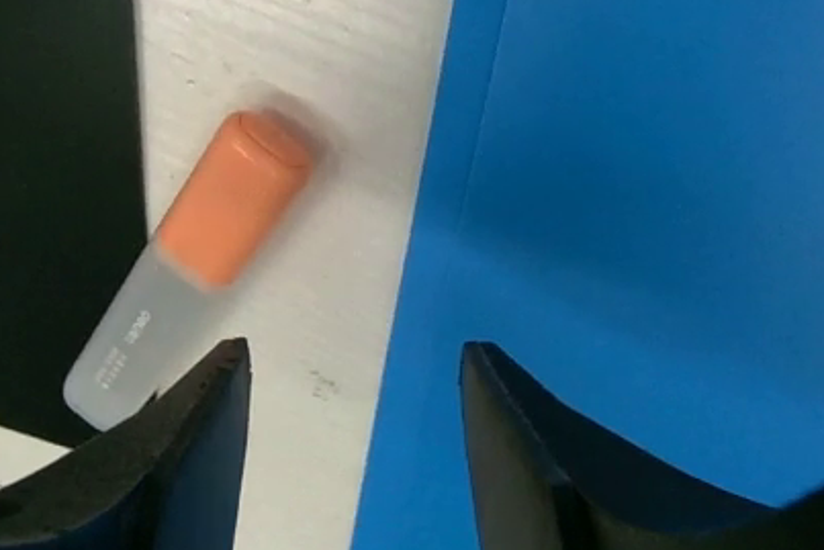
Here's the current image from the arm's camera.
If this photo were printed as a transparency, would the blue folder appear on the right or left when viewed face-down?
Left

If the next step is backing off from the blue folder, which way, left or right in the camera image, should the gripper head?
Left

